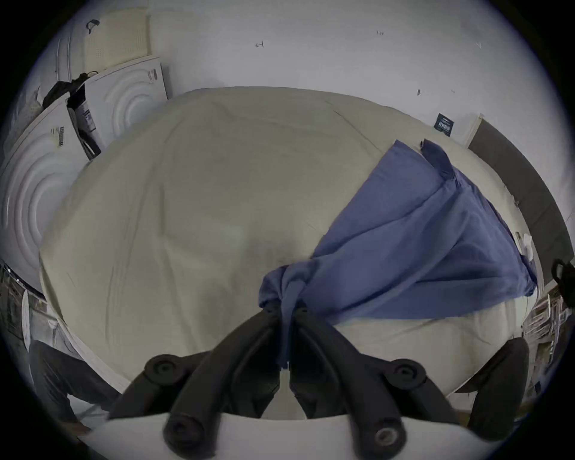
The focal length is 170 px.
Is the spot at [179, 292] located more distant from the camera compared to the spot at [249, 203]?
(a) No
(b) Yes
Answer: a
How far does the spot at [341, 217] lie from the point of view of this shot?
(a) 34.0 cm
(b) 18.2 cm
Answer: b
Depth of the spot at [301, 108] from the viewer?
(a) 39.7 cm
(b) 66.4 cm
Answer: a
